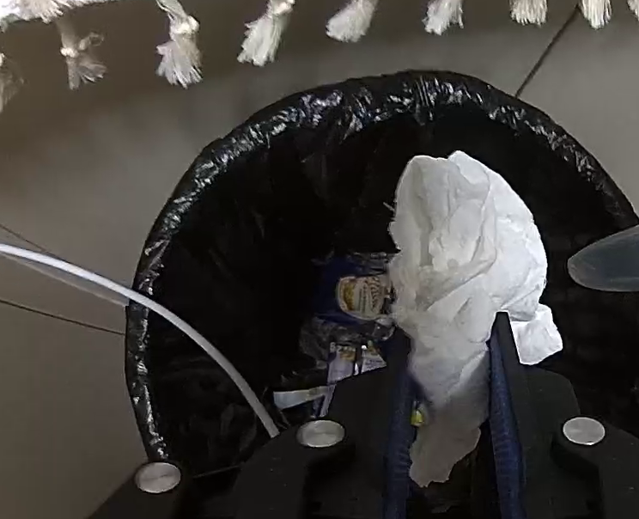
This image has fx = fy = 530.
Of the crumpled white tissue at (467, 247) and the black-lined bin at (171, 339), the camera is farther from the black-lined bin.
The straight-line distance between the crumpled white tissue at (467, 247) and the black-lined bin at (171, 339) is 7.7 in.
The spot at pixel (345, 401) sits 3.8 in from the camera.
As far as I can tell, the spot at pixel (575, 31) is 9.2 in from the camera.
The Euclidean distance from the spot at pixel (469, 512) to the spot at pixel (608, 449) measures 10.1 in.
